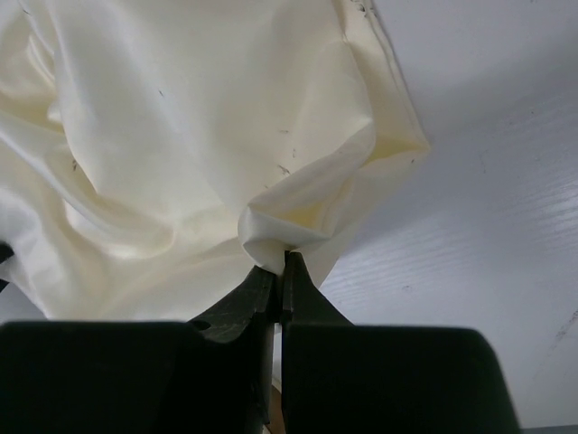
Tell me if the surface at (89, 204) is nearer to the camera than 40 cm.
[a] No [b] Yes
b
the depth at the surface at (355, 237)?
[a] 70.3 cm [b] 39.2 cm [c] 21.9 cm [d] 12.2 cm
c
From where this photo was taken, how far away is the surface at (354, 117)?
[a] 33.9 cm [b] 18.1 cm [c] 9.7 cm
b
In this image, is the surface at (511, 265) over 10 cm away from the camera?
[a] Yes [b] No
a
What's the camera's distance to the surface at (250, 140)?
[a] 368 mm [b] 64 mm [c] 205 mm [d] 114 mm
c
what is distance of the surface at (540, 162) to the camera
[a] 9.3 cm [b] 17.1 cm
b
